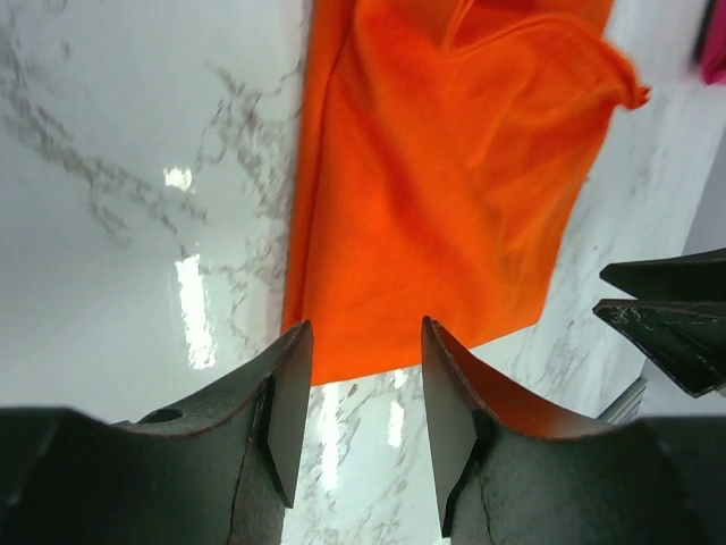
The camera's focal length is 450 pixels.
How much further from the lens than the surface at x=166, y=84 is the surface at x=256, y=334? No need to be exact. around 57 mm
What distance is the surface at x=238, y=458 from the camera at? No need to be exact. around 67 mm
Is the surface at x=133, y=43 less than 60 mm from the camera? (Y/N) N
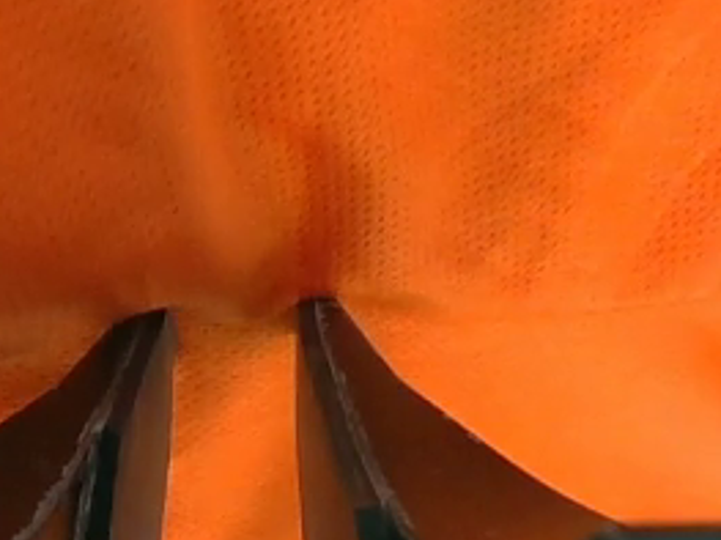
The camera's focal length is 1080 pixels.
How much further from the lens than the surface at x=270, y=283 is the surface at x=618, y=311? No need to be exact. around 24 mm
What distance is the surface at x=519, y=141 from the camera at? No need to be exact. around 133 mm
Is the surface at x=344, y=376 less than 300 mm from the camera? (Y/N) Y
